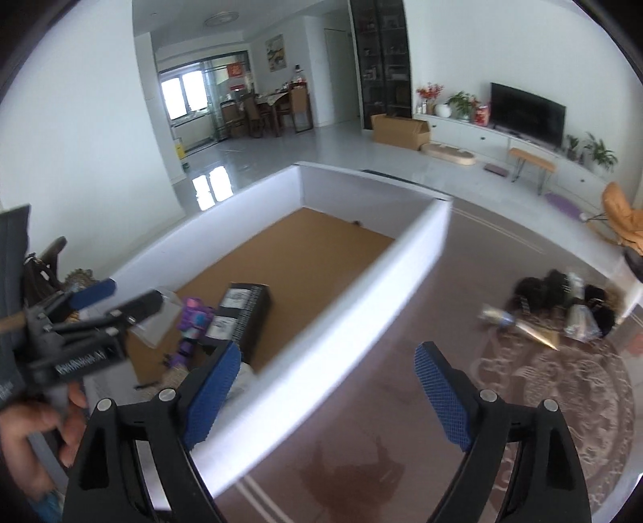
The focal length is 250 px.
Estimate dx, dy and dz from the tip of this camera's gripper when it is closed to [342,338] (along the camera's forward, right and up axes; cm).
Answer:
(8.0, 1.4, -1.8)

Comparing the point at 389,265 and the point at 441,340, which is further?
the point at 441,340

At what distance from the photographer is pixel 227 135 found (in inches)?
169.79

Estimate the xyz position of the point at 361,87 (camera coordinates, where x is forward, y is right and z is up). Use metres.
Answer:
(2.691, 0.508, 2.622)

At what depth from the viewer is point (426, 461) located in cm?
17.2

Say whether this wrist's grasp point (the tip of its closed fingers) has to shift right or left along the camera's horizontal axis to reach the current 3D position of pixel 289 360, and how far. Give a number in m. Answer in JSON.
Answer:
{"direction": "left", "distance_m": 0.027}

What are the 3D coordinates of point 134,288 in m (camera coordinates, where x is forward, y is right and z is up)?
(0.313, -0.306, -0.021)

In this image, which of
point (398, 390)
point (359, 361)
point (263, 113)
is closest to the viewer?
point (398, 390)

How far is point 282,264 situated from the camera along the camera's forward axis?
39.4 centimetres

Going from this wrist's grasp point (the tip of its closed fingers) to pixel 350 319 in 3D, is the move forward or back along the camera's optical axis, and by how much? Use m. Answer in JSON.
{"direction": "forward", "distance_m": 0.077}

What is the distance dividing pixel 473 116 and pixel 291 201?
276.4 cm

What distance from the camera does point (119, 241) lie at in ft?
4.858

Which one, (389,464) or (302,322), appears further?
(302,322)

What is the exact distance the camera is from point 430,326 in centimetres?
28.4

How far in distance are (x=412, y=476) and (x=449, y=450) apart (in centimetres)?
4.5

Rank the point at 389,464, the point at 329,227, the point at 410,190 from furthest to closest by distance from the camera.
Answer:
the point at 329,227
the point at 410,190
the point at 389,464

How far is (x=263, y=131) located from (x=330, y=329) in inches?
186.16

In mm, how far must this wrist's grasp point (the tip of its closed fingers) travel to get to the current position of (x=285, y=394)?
79

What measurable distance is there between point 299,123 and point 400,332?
4.392 meters

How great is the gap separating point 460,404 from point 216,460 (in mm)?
179

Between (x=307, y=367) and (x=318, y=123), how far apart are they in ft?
14.568

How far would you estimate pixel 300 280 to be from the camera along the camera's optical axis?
36.2cm

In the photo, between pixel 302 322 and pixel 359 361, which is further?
pixel 302 322

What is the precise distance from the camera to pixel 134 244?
159.5 centimetres

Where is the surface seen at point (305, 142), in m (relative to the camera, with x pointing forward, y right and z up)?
(3.059, -0.266, 1.830)

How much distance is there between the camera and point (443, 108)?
6.967 ft

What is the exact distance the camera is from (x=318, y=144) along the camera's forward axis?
9.579 feet
